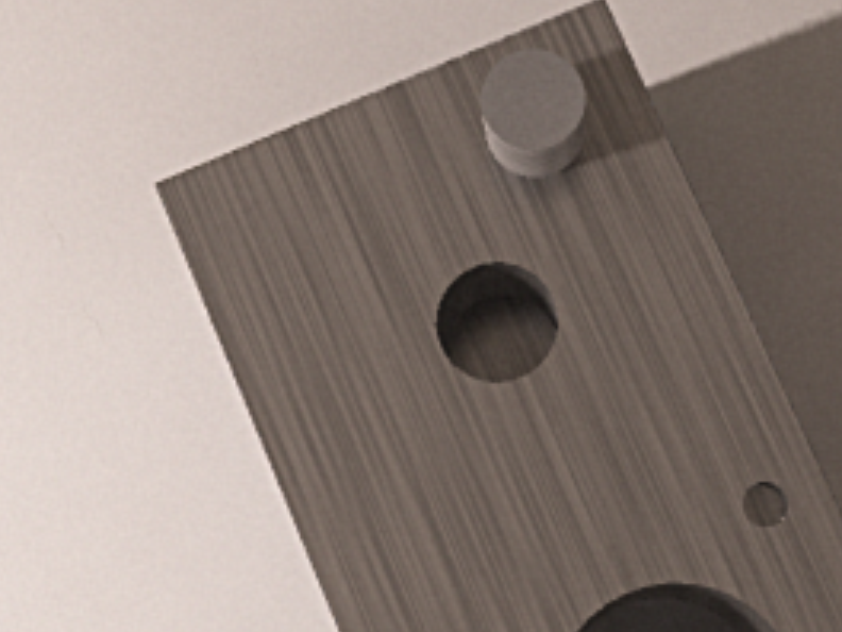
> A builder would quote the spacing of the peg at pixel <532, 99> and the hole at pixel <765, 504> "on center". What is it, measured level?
8.0 centimeters
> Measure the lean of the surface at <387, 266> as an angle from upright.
90°
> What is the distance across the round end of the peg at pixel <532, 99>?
1.8 centimeters
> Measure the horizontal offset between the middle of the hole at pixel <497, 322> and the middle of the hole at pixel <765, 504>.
5.8 centimeters
